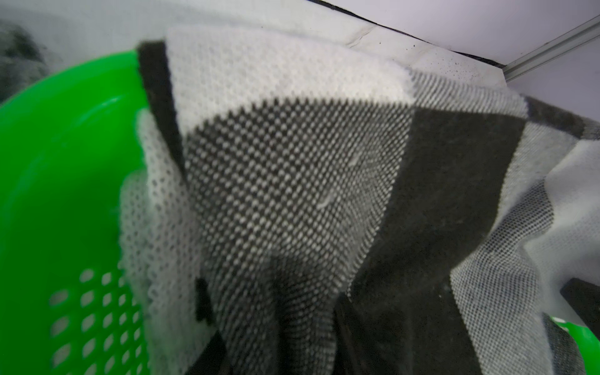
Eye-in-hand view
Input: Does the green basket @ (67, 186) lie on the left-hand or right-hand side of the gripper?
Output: left
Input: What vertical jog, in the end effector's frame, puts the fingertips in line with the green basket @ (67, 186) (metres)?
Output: up by 0.06 m
